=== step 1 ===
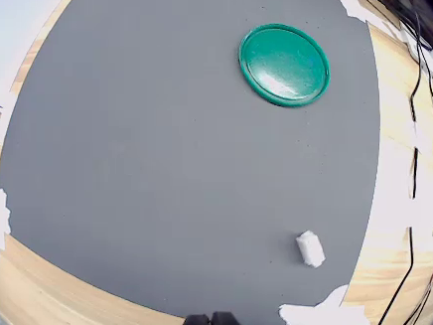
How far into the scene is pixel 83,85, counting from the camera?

0.231 m

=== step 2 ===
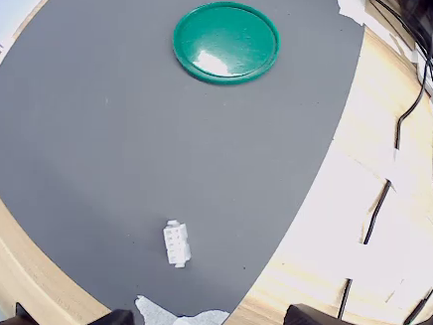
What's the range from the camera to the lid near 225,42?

0.204 m

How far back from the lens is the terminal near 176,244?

0.163 m

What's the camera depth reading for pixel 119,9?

0.219 m

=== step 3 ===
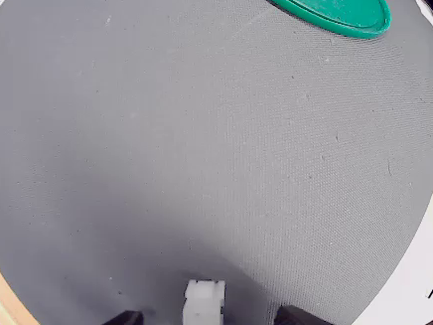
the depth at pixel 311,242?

0.086 m

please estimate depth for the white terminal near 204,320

0.065 m

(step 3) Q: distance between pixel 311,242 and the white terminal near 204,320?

0.044 m

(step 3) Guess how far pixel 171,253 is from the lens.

0.087 m

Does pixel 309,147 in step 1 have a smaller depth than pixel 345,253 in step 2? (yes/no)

no

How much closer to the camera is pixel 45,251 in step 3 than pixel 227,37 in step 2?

0.117 m

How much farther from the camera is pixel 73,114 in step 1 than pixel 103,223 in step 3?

0.138 m

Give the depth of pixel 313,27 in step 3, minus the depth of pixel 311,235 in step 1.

-0.101 m

